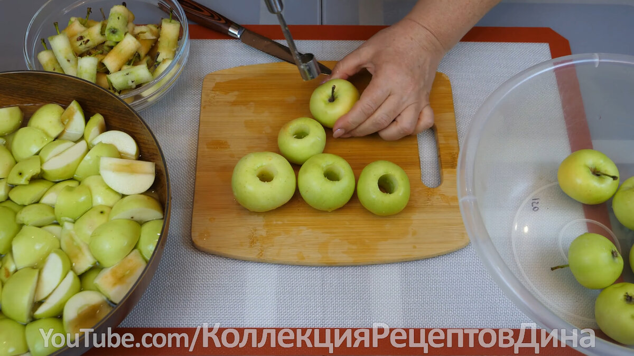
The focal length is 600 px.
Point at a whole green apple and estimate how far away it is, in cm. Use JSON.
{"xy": [263, 181], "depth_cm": 70.9}
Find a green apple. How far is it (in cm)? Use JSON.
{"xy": [594, 261], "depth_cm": 63.3}
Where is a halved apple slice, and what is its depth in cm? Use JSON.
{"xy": [127, 175], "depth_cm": 65.0}
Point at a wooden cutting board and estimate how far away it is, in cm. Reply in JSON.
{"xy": [298, 223], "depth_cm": 70.4}
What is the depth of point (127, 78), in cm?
72.5
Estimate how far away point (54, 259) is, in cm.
60.1
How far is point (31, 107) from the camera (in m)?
0.700
